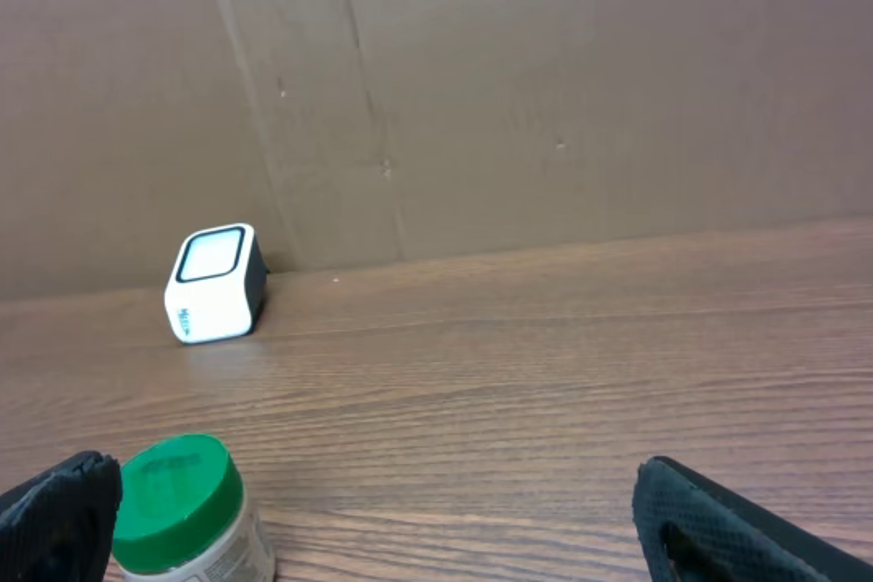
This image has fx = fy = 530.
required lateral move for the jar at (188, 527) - left
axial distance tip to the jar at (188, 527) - 9.6 cm
